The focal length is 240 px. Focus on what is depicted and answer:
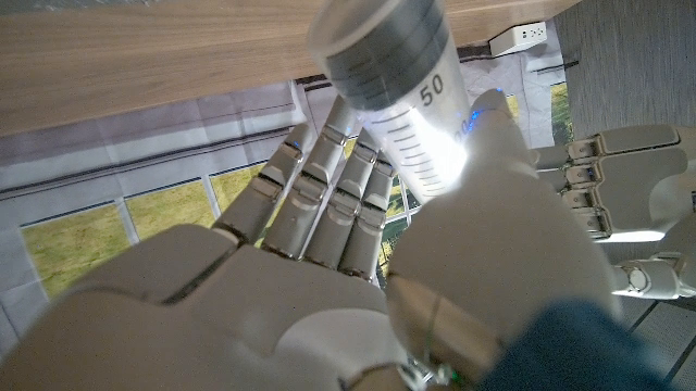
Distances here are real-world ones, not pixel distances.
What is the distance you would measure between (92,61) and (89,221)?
25.4 cm

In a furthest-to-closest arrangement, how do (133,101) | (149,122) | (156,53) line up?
(149,122) > (133,101) > (156,53)

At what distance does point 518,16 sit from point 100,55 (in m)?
0.765

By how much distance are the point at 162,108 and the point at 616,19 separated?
6.654 feet

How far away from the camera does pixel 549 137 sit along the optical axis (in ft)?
2.453

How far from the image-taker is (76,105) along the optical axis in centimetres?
33.3

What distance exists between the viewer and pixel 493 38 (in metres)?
0.664

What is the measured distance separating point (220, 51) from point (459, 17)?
1.402 feet

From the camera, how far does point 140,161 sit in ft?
1.342

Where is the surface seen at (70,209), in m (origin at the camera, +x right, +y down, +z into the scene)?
(-0.441, 0.007, 0.380)

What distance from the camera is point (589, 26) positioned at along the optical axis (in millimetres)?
1352

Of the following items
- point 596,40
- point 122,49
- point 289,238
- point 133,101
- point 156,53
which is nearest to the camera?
point 289,238

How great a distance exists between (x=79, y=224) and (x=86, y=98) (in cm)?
18.8

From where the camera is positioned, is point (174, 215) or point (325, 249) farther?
point (174, 215)

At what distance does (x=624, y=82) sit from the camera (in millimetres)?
1336

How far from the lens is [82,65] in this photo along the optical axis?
0.261 metres

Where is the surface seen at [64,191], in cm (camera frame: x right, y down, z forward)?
(-44.6, -1.8, 37.8)

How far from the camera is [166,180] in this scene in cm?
42.2

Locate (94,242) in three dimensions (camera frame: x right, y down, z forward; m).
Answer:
(-0.415, 0.057, 0.391)

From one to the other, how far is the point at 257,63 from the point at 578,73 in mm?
1942

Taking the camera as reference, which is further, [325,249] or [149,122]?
[149,122]

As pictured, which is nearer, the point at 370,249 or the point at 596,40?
the point at 370,249

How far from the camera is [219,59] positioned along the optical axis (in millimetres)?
334
